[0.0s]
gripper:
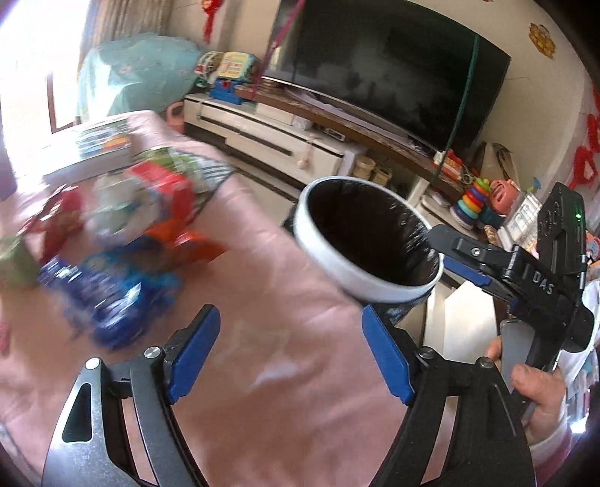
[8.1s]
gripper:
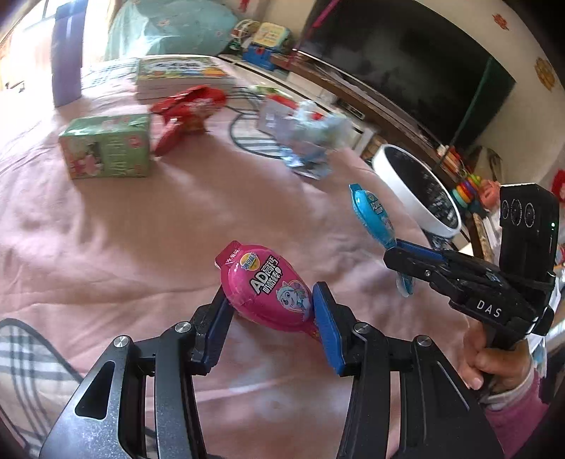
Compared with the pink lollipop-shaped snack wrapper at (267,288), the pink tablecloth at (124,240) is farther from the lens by two centimetres.
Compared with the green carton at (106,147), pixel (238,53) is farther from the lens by one hundred six centimetres.
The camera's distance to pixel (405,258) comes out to fourteen centimetres.
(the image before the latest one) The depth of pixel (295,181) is one hundred nineteen centimetres.
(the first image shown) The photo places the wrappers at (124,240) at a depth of fifteen centimetres.
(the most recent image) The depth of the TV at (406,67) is seventy-four centimetres.
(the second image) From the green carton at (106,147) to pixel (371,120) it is one hundred twenty-five centimetres.
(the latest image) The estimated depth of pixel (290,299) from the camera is eleven centimetres.
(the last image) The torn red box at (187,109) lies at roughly fifteen centimetres from the camera.
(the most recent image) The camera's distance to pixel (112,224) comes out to thirteen centimetres.
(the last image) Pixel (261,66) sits one hundred eleven centimetres from the camera.
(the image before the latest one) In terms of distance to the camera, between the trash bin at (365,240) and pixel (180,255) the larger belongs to the trash bin at (365,240).
